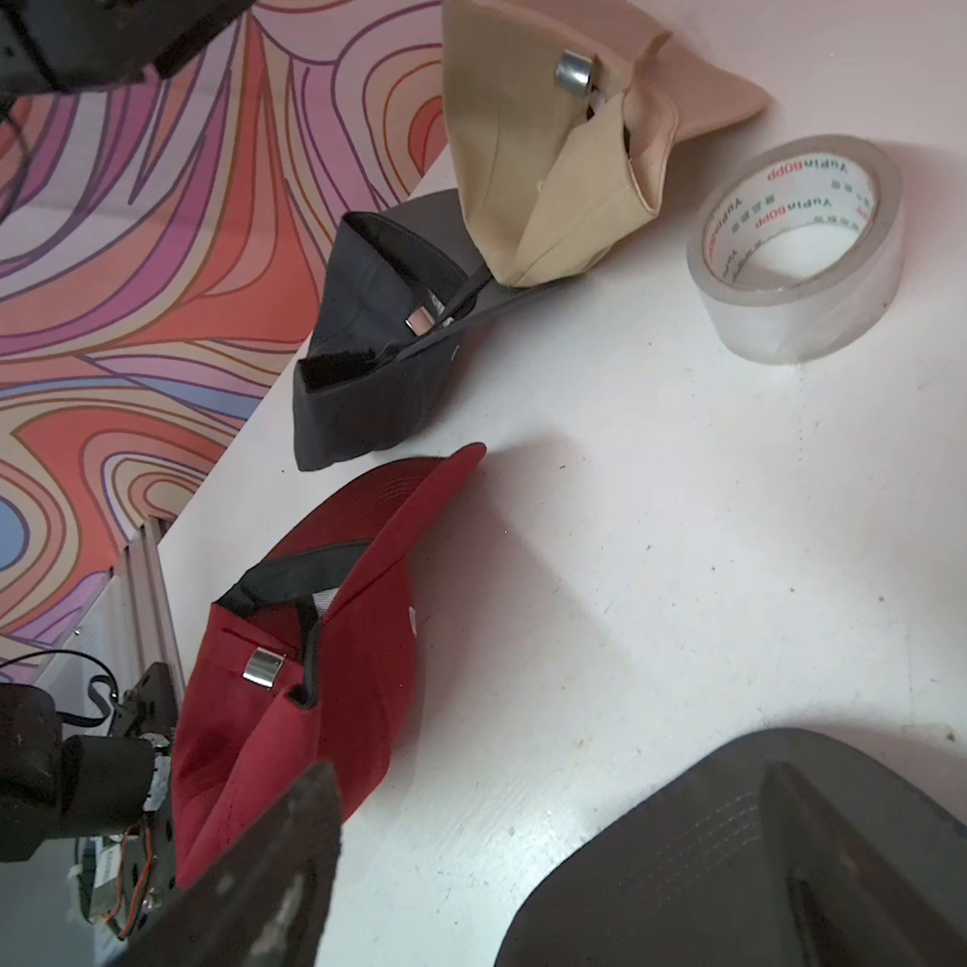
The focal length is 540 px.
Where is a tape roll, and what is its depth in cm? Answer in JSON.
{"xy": [809, 206], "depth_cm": 30.4}
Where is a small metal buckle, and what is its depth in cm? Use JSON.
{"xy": [267, 662], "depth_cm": 33.2}
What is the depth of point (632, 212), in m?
0.303
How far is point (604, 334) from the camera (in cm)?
36.8
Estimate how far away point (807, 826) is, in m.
0.082
